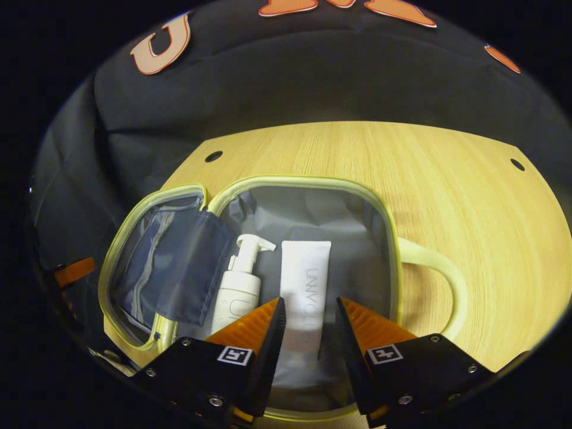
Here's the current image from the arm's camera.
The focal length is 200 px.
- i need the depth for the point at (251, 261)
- 20.9 centimetres
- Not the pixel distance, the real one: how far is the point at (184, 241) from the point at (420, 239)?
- 29.7 centimetres
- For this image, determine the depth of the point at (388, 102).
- 32.6 centimetres
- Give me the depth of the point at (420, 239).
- 20.6 centimetres
